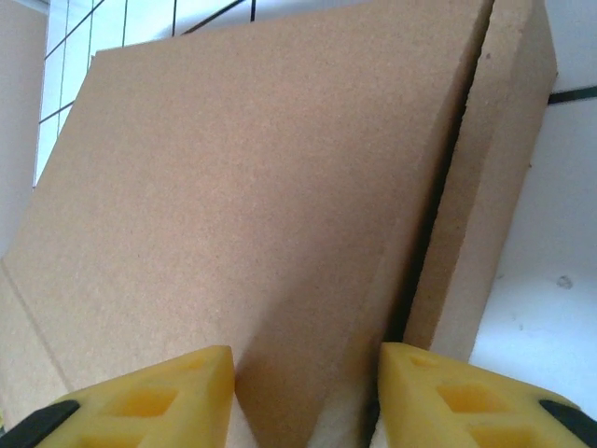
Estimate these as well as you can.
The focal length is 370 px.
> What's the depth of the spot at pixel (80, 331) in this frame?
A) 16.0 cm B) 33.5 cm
A
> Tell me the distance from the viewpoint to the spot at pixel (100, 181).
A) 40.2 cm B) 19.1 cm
B
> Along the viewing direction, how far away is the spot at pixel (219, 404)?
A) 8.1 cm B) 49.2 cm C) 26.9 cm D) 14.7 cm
A
